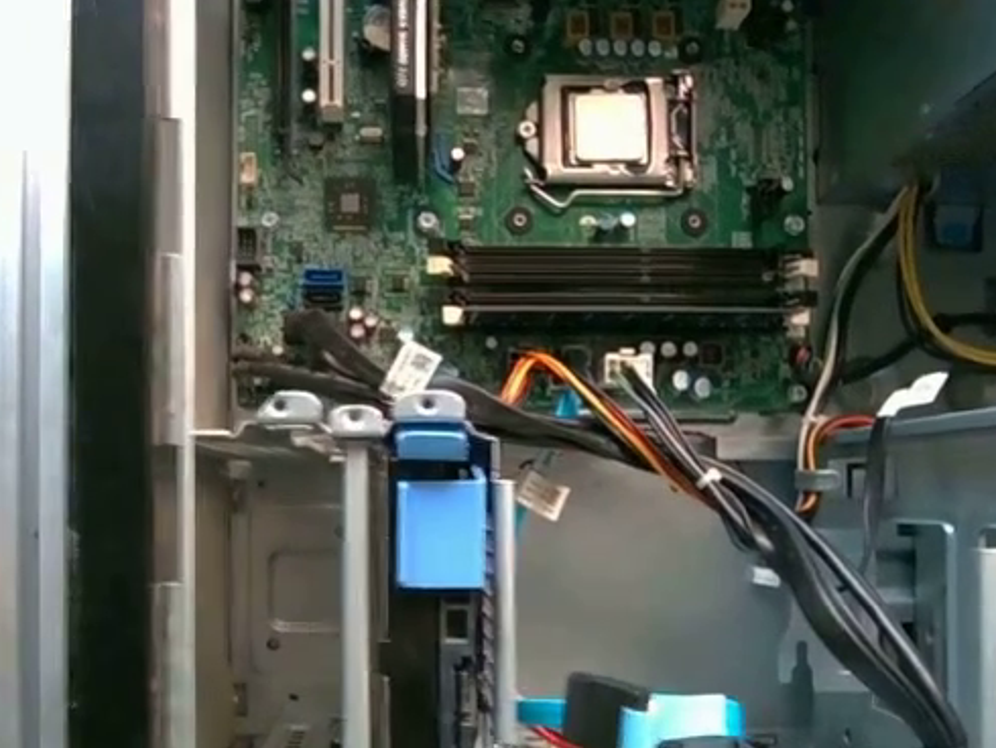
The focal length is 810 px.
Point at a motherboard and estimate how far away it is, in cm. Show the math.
Pixel: (486, 175)
Opposite edges: (238, 203), (807, 203)
Size in the image = 807 - 238 = 569 px
Real size ~ 24.3 cm
Distance = focal length * real size / size in the image = 810 * 24.3 / 569 = 34.6 cm
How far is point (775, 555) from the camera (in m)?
0.273
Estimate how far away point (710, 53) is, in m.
0.342
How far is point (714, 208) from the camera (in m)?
0.341
